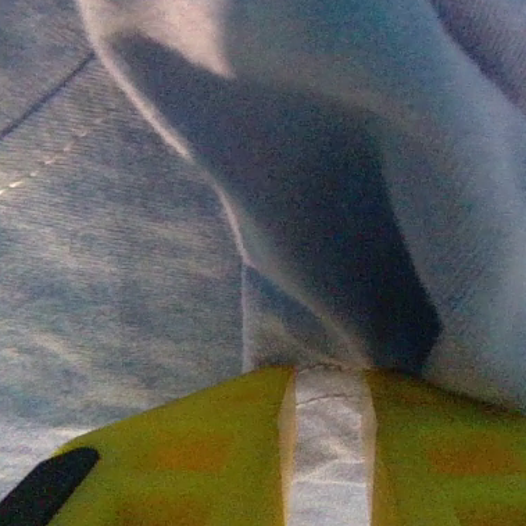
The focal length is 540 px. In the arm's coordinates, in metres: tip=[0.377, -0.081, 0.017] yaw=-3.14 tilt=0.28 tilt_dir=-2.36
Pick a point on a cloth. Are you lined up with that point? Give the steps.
Cloth: pixel (219, 121)
Going straight down, the gripper lands at: (324, 386)
Error right in the image ~ -0.016 m
Error up in the image ~ 0.047 m
Image right, in the arm's axes = (cos(yaw), sin(yaw)) = (cos(-3.14), sin(-3.14)) = (-1.000, -0.002)
Image up, in the arm's axes = (-sin(yaw), cos(yaw)) = (0.002, -1.000)
Move = error right * image right + error up * image up = -0.016 * (-1.000, -0.002) + 0.047 * (0.002, -1.000) = (0.016, -0.047) m
Target = tip + move = (0.377, -0.081) + (0.016, -0.047) = (0.393, -0.128) m
Length of the move = sqrt(0.016**2 + (-0.047)**2) = 0.050 m
Lined up (within 0.02 m)? 0.050 >= 0.02, so no
